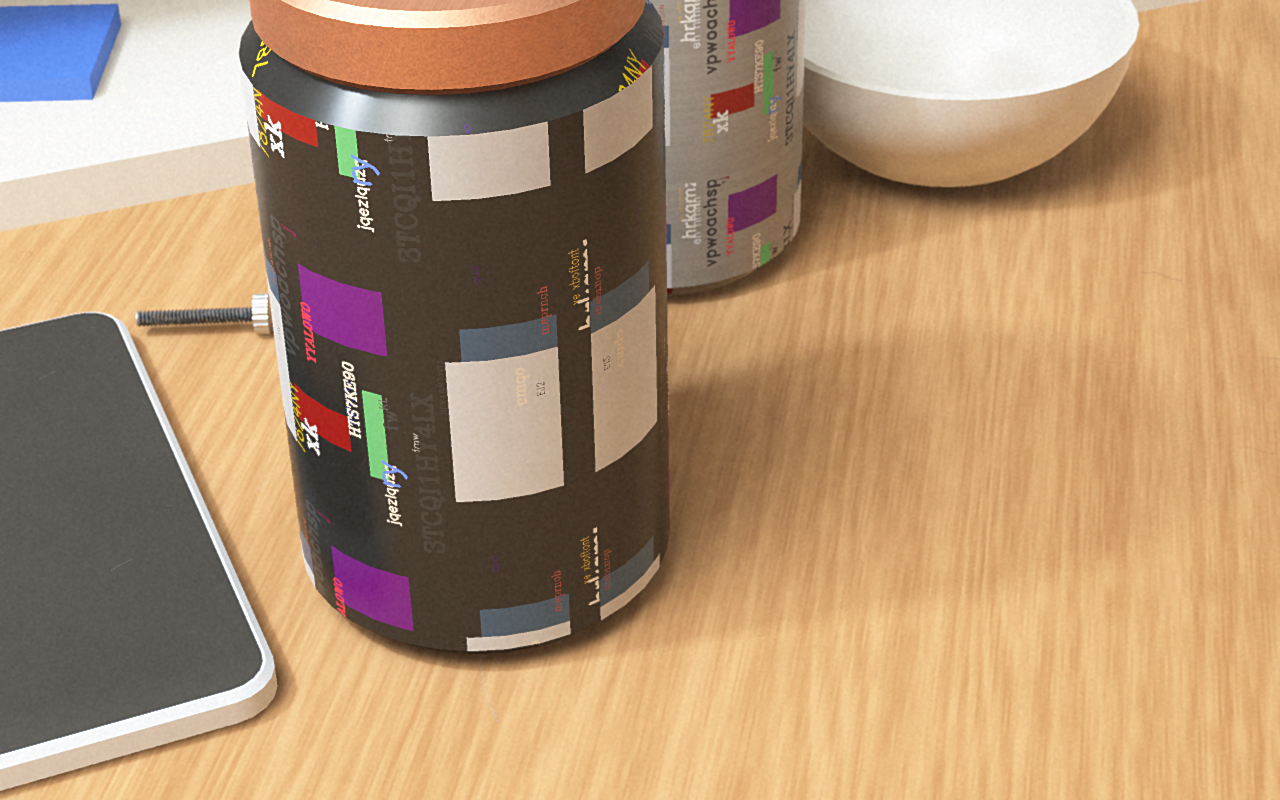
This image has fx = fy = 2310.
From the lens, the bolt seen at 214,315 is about 543 mm away.
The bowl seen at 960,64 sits 635 mm from the camera.
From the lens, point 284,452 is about 506 mm away.
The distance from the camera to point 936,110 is 556 mm.
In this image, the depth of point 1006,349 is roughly 535 mm.
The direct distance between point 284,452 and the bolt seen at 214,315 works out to 53 mm.
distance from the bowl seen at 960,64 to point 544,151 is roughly 275 mm
